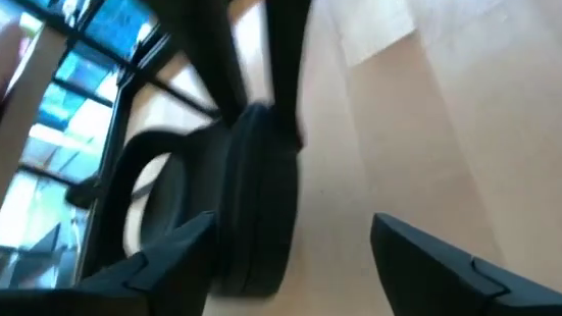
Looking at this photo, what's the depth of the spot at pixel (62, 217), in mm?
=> 3104 mm
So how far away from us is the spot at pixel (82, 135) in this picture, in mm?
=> 3765 mm
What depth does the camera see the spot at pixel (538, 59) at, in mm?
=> 144 mm
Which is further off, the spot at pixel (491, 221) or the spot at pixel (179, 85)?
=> The spot at pixel (179, 85)
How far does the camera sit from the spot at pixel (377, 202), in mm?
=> 169 mm
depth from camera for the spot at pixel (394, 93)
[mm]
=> 187 mm
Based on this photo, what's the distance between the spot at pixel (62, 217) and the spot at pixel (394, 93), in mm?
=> 3711 mm
